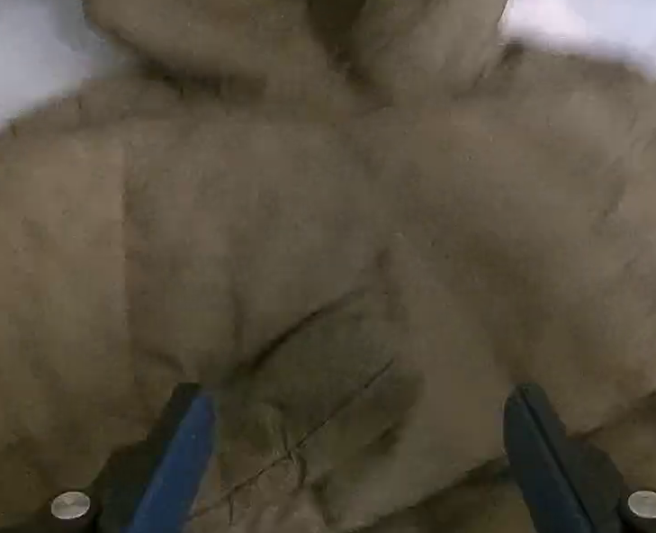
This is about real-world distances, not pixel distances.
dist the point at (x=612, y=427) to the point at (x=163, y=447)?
~0.164 m
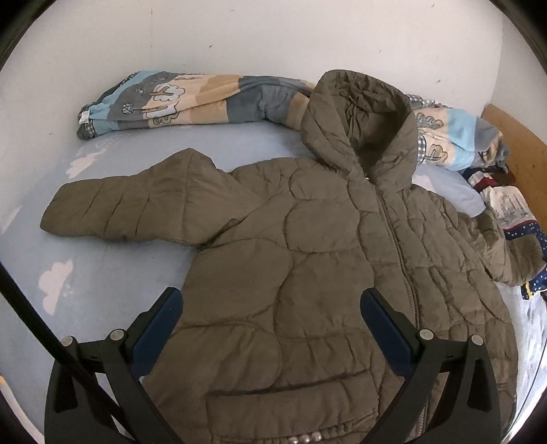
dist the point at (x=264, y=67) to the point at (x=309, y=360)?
~1.092 m
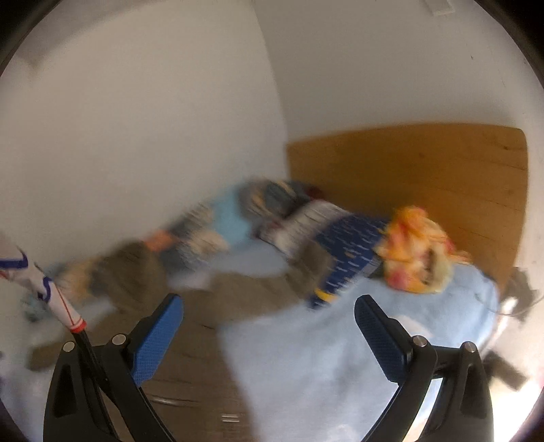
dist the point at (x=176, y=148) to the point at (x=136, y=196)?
~0.396 m
